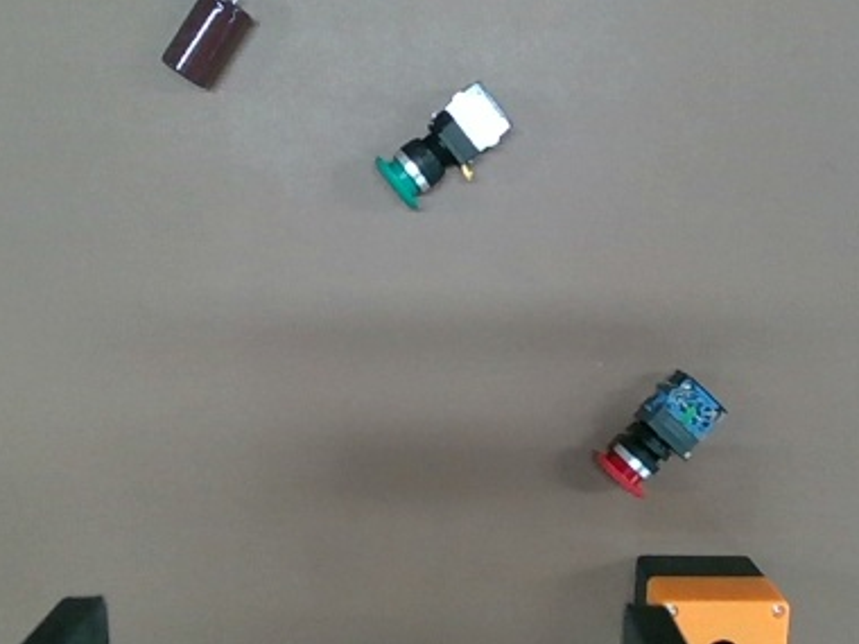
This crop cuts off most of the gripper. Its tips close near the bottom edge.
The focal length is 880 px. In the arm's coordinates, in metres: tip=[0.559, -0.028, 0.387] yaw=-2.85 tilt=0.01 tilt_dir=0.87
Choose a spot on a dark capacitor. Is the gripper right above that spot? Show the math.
Dark capacitor: at (202, 50)
Where the gripper would land: (414, 323)
Offset right in the image: about -0.119 m
Offset up in the image: about 0.165 m
Image right, in the arm's axes = (cos(yaw), sin(yaw)) = (cos(-2.85), sin(-2.85)) = (-0.958, -0.287)
Image up, in the arm's axes = (-sin(yaw), cos(yaw)) = (0.287, -0.958)
Move = offset right * image right + offset up * image up = -0.119 * (-0.958, -0.287) + 0.165 * (0.287, -0.958) = (0.161, -0.124) m
New position = tip + move = (0.559, -0.028) + (0.161, -0.124) = (0.720, -0.152) m
Distance to move = sqrt(0.161^2 + (-0.124)^2) = 0.203 m
Lined up (within 0.02 m)? 0.203 >= 0.02, so no
